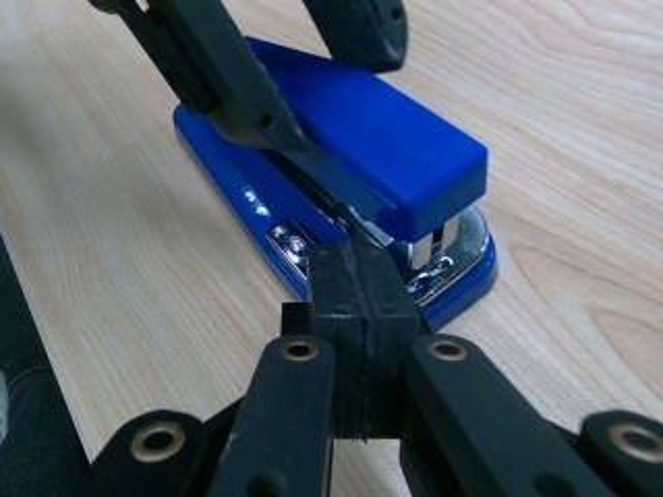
I'd like the distance from the camera to the point at [152, 396].
Its depth is about 12.4 cm.

the point at [276, 141] further from lens than the point at [434, 253]
Write 1 for yes and 0 for no.
0

Please report the distance between the lens and the point at [523, 255].
Maybe 14.0 cm.

